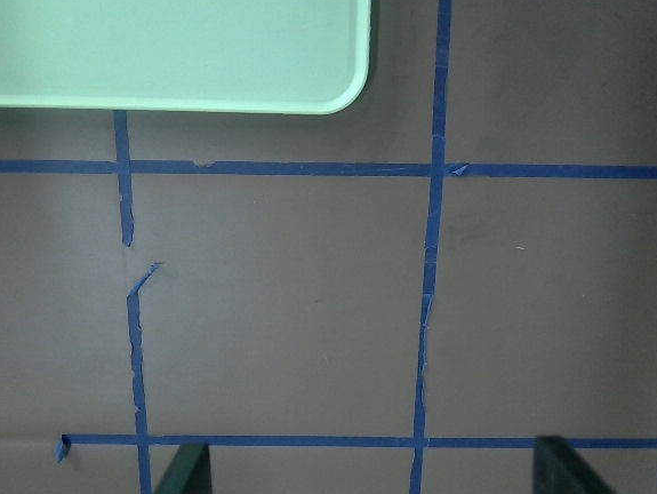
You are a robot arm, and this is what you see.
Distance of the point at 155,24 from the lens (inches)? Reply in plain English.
From the lens, the point at 155,24 is about 15.3 inches away.
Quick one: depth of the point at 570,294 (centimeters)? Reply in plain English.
In this image, the depth of the point at 570,294 is roughly 44.2 centimeters.
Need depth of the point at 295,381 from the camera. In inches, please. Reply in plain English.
The point at 295,381 has a depth from the camera of 17.9 inches.
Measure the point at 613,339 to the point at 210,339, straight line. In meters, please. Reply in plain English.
As the crow flies, the point at 613,339 to the point at 210,339 is 0.343 meters.
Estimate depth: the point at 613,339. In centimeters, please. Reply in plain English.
In this image, the depth of the point at 613,339 is roughly 45.1 centimeters.
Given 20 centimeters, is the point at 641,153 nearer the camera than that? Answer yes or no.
No
